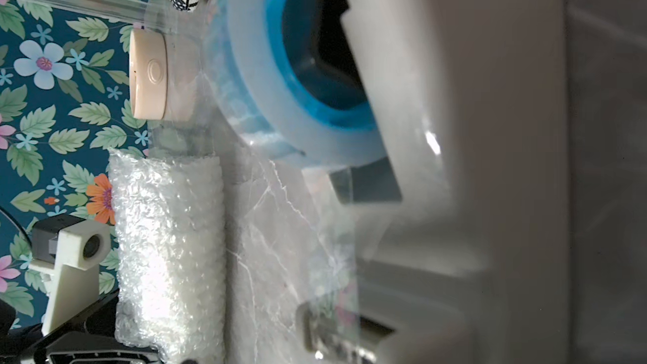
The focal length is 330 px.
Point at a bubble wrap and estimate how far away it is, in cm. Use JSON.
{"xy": [166, 194], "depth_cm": 21.9}
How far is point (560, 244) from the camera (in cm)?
6.8
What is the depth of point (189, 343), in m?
0.250
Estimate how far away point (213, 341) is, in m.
0.265
